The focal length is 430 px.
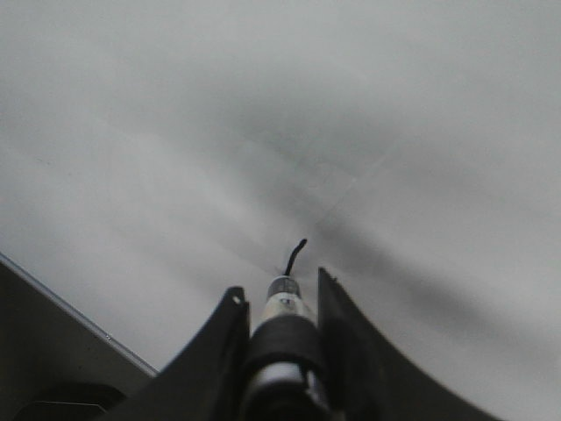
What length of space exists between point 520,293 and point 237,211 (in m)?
0.121

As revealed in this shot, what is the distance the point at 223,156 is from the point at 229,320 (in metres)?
0.112

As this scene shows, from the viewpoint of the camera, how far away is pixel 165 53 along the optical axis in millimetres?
178

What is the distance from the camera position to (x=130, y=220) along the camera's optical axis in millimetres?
258

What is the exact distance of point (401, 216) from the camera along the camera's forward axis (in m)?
0.163

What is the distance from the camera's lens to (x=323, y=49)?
144 mm

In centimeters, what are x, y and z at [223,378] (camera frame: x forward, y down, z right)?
(7.2, 3.0, -0.9)

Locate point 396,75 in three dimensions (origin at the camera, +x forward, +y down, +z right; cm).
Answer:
(13.7, -3.9, 3.7)

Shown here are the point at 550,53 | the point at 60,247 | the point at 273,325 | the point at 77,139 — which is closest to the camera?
the point at 273,325

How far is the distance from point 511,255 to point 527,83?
0.060 m

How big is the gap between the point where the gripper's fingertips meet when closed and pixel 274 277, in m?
0.104

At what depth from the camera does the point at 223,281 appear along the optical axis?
0.243 meters

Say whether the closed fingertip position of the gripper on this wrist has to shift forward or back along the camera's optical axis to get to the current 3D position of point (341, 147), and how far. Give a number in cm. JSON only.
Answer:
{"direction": "forward", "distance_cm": 4.4}

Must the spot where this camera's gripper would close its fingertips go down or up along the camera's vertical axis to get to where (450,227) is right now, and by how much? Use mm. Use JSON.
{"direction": "up", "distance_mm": 22}

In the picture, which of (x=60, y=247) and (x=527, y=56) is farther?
(x=60, y=247)

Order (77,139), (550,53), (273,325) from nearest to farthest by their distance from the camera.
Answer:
(273,325), (550,53), (77,139)

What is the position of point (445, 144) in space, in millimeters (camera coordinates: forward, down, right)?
(140, -18, 54)

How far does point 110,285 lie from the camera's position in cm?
32.0

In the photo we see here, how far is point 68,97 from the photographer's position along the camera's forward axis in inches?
8.86

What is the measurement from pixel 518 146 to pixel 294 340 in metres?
0.093

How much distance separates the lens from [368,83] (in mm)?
142

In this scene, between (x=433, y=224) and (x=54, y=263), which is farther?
(x=54, y=263)

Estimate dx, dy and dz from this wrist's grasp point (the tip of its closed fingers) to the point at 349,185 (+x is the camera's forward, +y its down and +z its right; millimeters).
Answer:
(51, -38, 25)

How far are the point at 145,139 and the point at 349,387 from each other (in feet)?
0.567

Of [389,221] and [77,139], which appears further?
[77,139]

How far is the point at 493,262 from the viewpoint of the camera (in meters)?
0.154

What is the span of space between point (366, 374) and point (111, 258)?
258mm
